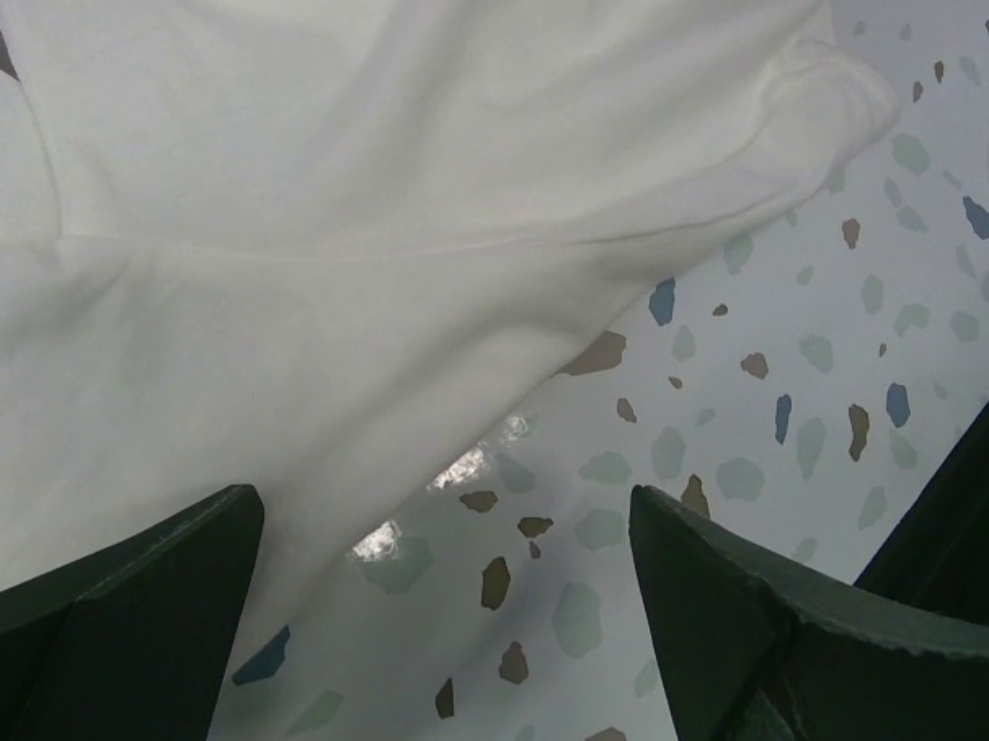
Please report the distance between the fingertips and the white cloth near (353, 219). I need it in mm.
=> 76mm.
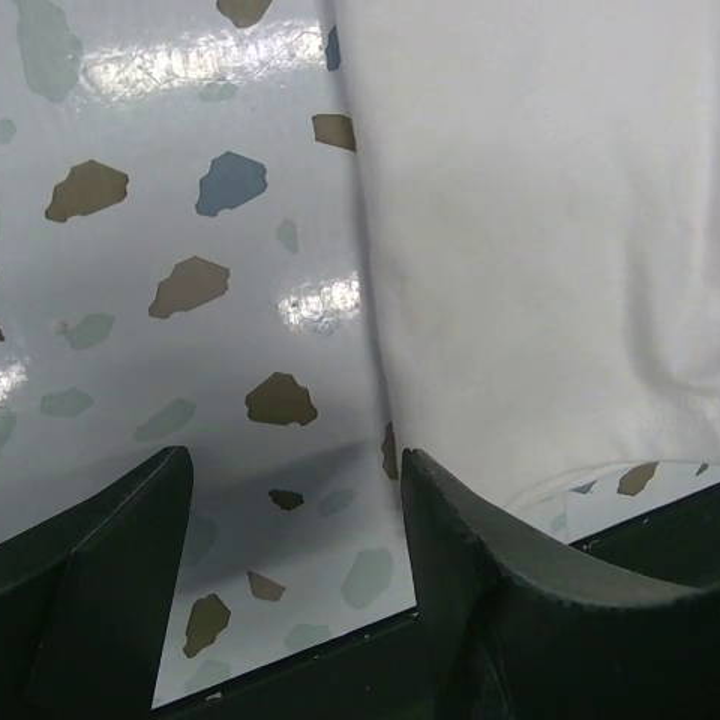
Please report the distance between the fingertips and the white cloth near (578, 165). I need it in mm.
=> 115mm.
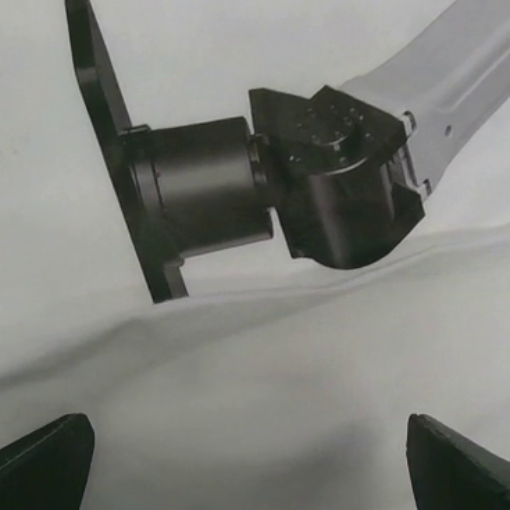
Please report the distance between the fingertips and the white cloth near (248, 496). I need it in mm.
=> 37mm.
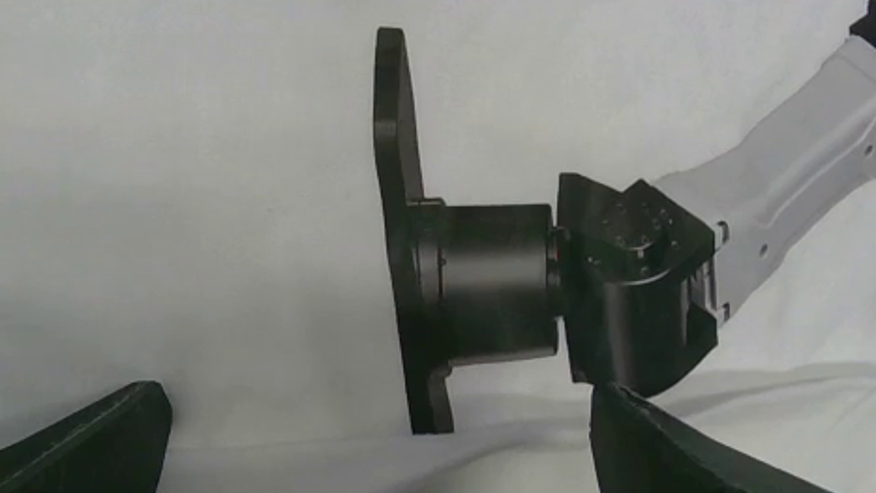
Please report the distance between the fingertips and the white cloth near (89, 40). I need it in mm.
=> 91mm.
